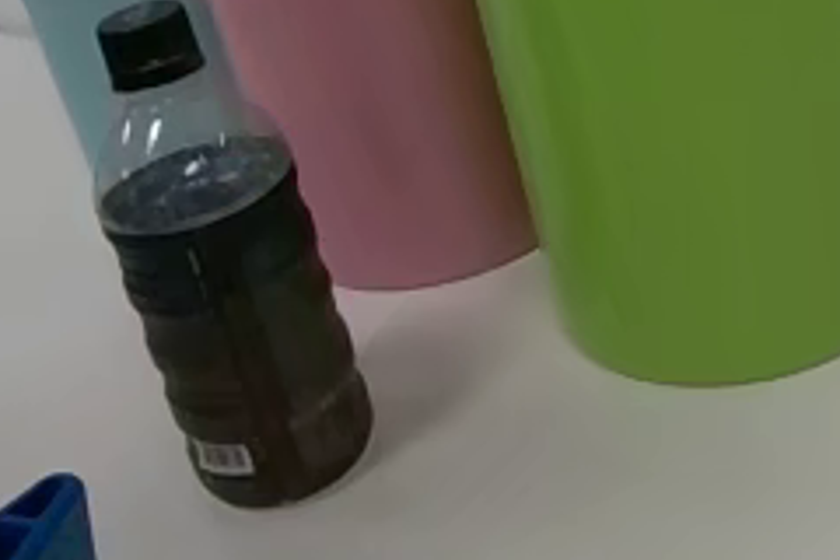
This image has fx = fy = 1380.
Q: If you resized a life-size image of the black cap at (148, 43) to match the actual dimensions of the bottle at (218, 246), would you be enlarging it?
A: Yes
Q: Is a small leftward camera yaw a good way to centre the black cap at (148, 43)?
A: Yes
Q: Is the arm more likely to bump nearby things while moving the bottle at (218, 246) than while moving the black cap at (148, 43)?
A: Yes
